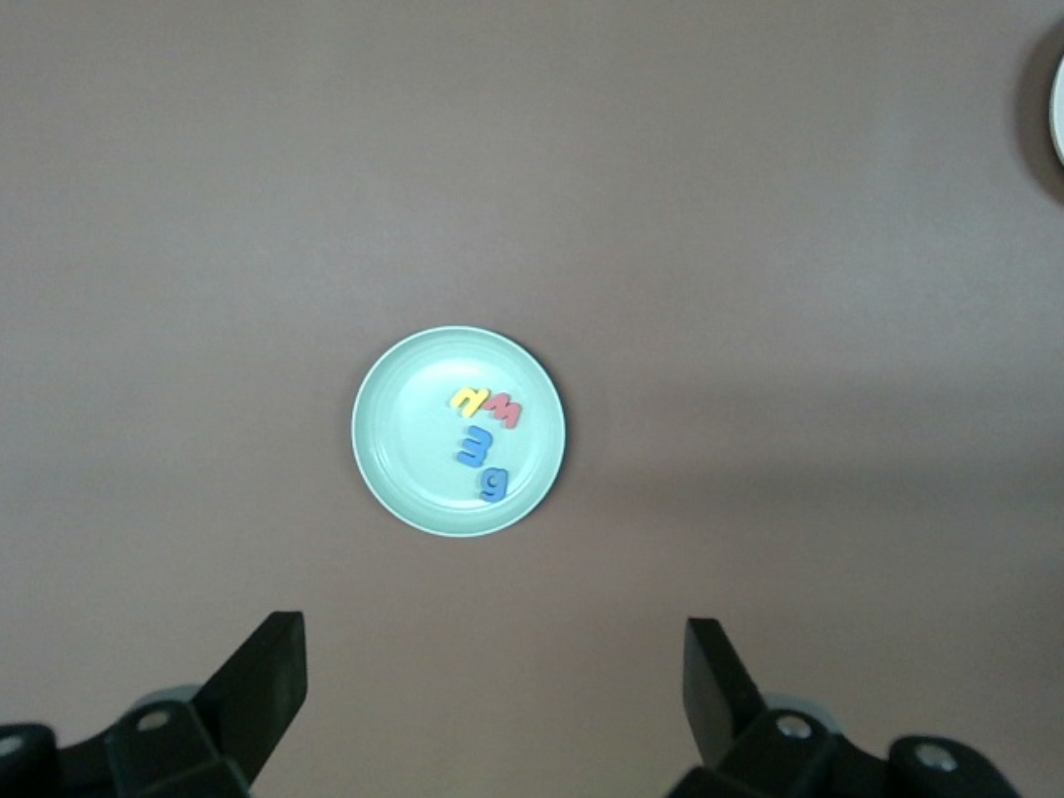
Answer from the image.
Measured across, the green plate comes to 19.7 cm.
